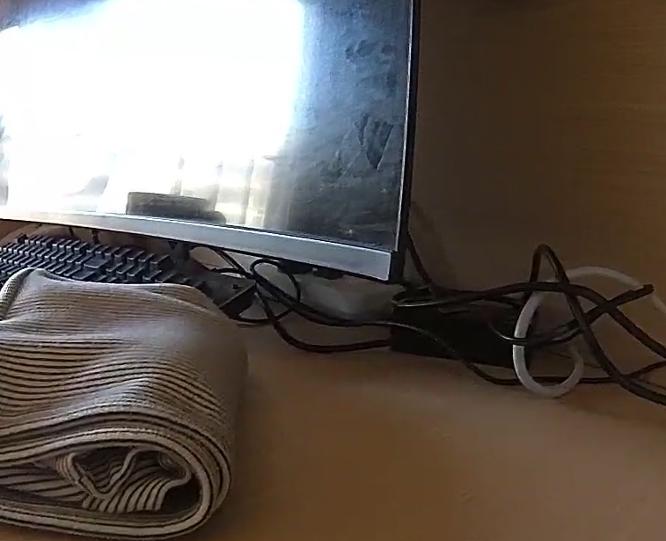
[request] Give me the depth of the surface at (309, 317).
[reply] approx. 56.3 centimetres
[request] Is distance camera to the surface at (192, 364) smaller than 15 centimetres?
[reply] no
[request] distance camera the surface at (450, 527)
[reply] approx. 28.2 centimetres
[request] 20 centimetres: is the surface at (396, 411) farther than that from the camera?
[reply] yes
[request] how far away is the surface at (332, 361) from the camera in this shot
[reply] approx. 49.7 centimetres
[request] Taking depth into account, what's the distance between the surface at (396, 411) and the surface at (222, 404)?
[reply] approx. 14.2 centimetres
